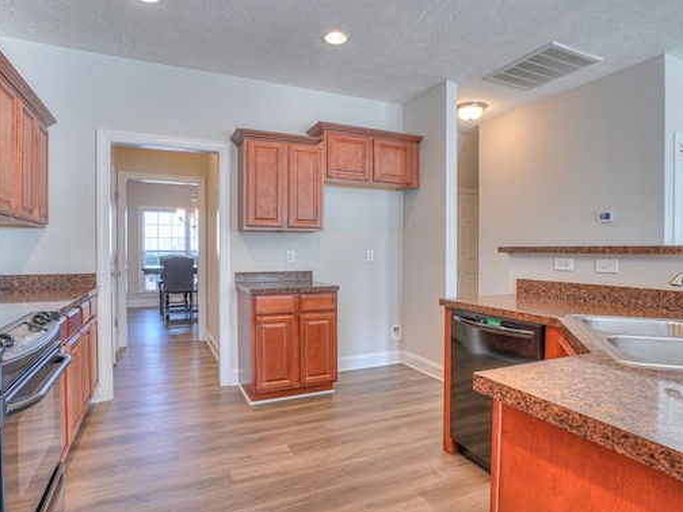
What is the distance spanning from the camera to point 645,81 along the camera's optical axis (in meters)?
3.37

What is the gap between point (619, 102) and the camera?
355 centimetres

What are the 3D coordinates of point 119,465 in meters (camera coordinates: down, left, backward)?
(1.13, 1.19, -2.41)

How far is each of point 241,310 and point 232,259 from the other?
483mm

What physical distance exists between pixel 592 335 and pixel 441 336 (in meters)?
2.58

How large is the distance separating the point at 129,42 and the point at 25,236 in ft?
5.21

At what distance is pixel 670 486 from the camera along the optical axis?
0.68 metres

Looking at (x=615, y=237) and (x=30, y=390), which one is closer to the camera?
(x=30, y=390)

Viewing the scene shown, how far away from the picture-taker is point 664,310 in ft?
6.08

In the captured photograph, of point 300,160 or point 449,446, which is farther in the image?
point 300,160

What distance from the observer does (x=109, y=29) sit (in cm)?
303

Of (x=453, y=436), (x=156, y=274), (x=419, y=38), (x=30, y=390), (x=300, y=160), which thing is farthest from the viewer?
(x=156, y=274)

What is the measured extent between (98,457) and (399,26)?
3209 millimetres

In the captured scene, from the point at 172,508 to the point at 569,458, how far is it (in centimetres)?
183

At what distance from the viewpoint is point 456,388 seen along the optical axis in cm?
235

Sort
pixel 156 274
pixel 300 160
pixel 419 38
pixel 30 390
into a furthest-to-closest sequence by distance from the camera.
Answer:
1. pixel 156 274
2. pixel 300 160
3. pixel 419 38
4. pixel 30 390

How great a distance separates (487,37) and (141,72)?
266 cm

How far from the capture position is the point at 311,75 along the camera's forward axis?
373 cm

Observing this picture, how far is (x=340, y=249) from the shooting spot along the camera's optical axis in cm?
424

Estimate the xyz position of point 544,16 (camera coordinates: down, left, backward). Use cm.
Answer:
(-154, -131, -275)

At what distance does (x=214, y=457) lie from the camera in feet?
8.13

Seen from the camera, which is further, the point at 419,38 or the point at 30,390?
the point at 419,38

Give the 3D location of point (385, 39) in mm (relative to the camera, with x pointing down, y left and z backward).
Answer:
(-1544, -320, -3102)
